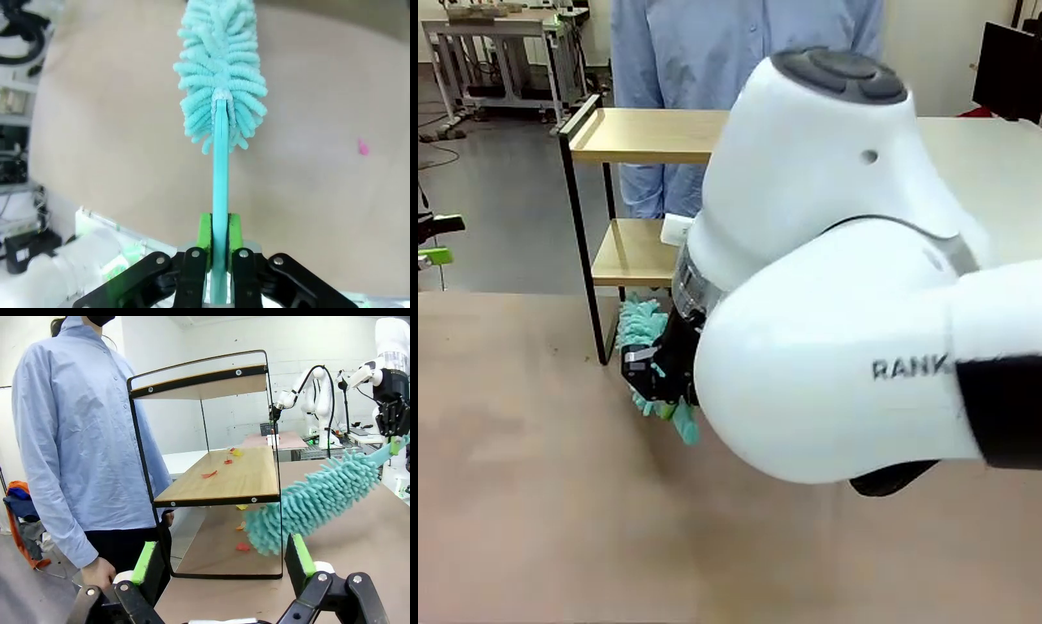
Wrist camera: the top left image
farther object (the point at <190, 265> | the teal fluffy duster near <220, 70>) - The teal fluffy duster near <220, 70>.
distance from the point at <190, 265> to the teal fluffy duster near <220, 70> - 113 millimeters.
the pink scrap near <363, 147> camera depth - 276 millimeters.
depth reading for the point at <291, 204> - 311 millimeters.
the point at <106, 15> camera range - 397 millimeters.
